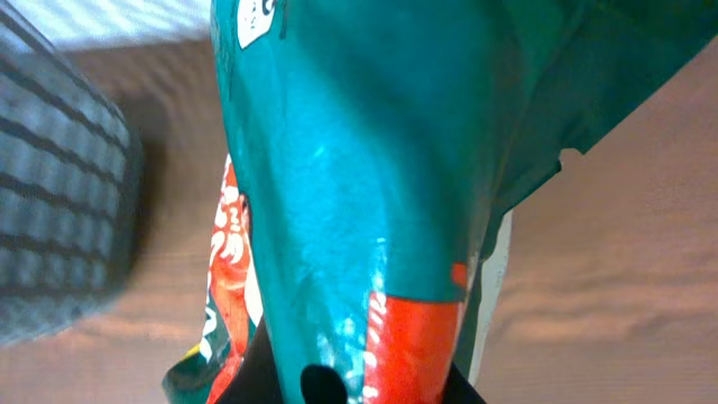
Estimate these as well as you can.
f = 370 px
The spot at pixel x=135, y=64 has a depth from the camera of 44.1 centimetres.
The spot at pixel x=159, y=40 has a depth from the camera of 44.7 centimetres.
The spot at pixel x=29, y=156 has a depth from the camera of 24.7 centimetres.
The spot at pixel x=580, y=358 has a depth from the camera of 30.2 centimetres.
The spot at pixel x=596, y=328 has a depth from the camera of 30.7 centimetres.
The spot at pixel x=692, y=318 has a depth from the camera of 30.2 centimetres.
